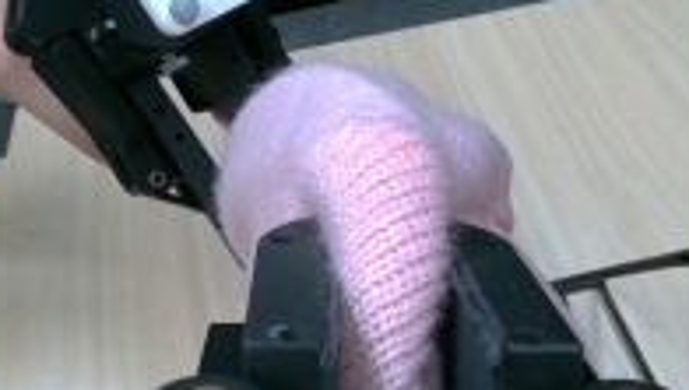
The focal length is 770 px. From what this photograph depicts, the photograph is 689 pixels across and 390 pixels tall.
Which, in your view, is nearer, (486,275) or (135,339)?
(486,275)

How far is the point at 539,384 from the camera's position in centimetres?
7.4

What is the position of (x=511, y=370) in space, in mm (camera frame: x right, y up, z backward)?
(16, -17, -74)

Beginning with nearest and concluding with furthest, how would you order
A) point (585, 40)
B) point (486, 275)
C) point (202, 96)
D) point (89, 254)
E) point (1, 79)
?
1. point (486, 275)
2. point (1, 79)
3. point (202, 96)
4. point (89, 254)
5. point (585, 40)

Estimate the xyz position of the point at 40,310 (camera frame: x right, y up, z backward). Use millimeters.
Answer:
(-152, -58, -371)

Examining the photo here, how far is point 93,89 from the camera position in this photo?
0.700 feet

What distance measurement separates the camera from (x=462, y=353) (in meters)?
0.084

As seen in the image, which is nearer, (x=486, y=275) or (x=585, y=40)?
(x=486, y=275)

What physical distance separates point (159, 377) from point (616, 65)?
31.8cm

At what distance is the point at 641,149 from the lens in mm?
426

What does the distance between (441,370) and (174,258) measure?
0.315 m

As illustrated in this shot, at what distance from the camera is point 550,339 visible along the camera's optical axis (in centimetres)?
7.6

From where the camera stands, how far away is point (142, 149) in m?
0.225

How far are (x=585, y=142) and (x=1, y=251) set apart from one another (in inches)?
12.62

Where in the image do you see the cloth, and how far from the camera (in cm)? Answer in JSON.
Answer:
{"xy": [384, 240], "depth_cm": 9.3}

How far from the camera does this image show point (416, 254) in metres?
0.092

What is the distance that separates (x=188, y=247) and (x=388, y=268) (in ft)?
1.029

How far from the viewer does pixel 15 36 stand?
0.206 meters
